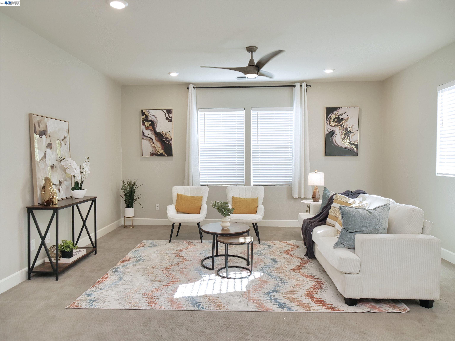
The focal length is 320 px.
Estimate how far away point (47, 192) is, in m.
3.420
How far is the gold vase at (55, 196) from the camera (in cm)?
370.7
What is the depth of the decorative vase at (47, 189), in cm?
348.5
